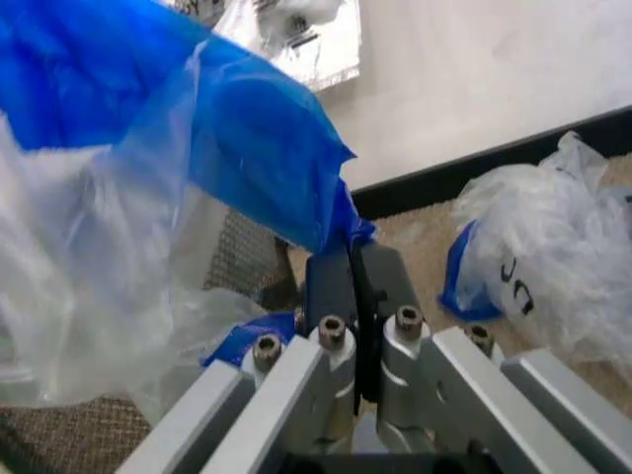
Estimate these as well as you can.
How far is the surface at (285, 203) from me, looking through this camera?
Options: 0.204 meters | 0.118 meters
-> 0.118 meters
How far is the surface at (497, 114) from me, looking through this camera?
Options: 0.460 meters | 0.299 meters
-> 0.460 meters
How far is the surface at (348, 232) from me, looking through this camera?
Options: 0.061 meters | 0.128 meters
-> 0.128 meters
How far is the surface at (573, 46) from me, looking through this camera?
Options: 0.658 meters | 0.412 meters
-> 0.412 meters
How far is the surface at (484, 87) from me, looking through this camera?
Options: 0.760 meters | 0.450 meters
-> 0.450 meters
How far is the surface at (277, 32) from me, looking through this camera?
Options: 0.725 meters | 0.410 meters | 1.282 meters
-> 0.410 meters
